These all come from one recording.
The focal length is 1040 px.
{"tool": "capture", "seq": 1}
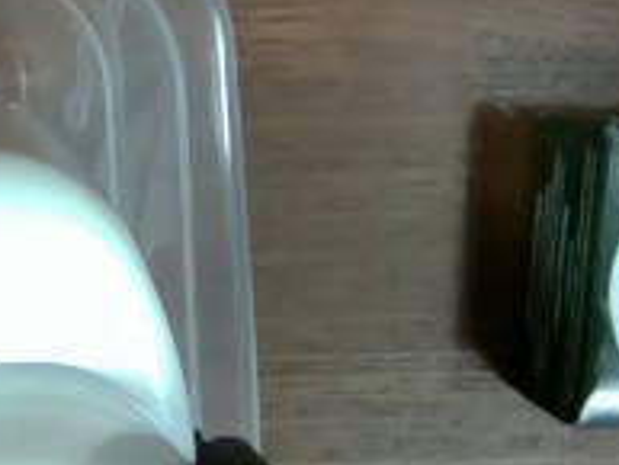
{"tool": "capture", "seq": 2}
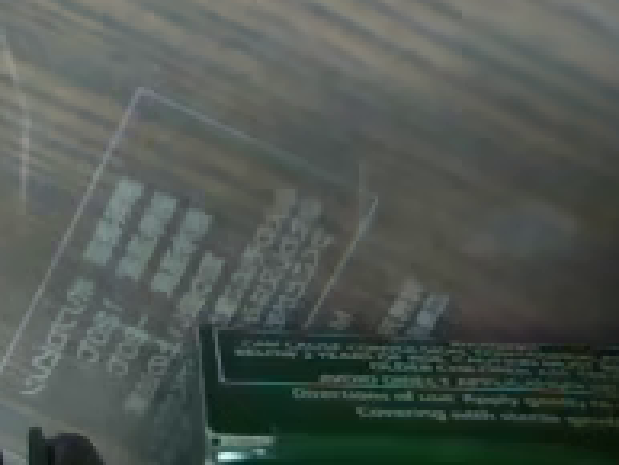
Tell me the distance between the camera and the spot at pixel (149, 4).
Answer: 4.4 in
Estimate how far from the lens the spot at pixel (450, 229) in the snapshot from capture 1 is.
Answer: 9.8 in
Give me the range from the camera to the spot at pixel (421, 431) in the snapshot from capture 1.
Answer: 10.1 in
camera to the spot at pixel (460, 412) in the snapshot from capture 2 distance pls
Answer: 4.3 in
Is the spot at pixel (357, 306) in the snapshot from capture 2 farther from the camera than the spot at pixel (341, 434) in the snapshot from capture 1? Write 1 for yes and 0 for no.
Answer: 0
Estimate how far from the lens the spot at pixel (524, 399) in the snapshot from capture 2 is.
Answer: 4.5 in
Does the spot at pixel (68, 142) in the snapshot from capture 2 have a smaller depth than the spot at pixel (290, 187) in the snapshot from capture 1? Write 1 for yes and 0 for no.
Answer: 1
